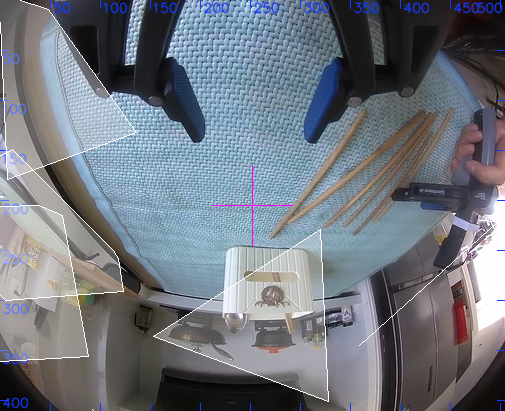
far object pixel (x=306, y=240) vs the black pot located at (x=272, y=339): black pot located at (x=272, y=339)
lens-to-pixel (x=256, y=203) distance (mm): 258
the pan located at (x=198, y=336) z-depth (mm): 725
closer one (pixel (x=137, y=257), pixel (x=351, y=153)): pixel (x=351, y=153)
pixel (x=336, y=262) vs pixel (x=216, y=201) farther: pixel (x=336, y=262)
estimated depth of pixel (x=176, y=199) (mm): 248
